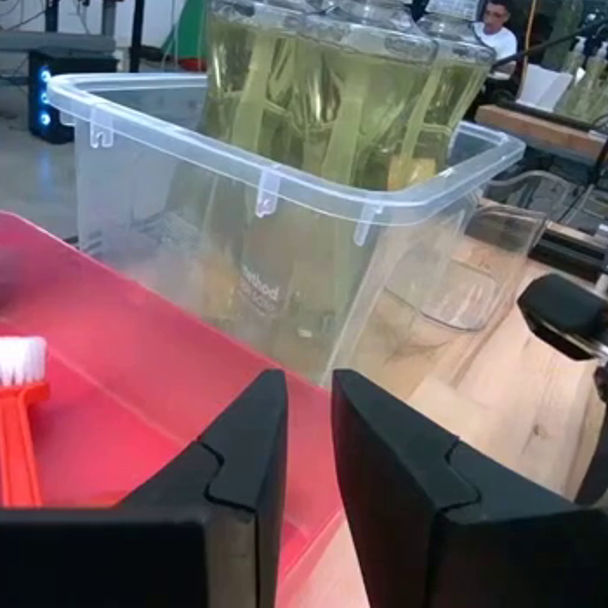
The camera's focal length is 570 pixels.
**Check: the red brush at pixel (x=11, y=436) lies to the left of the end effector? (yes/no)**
yes

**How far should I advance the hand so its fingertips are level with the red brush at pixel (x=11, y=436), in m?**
around 0.107 meters

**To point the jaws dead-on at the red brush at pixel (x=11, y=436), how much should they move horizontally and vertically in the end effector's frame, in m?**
left 0.117 meters and down 0.080 meters

